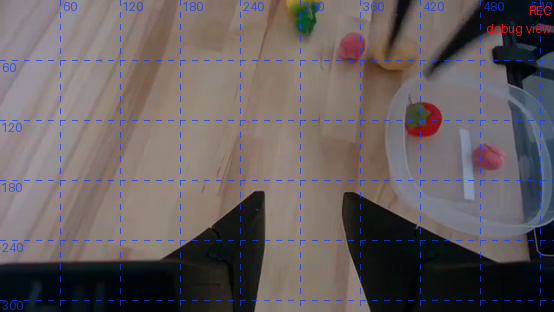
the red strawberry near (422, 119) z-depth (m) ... 0.308
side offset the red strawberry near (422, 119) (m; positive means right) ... 0.148
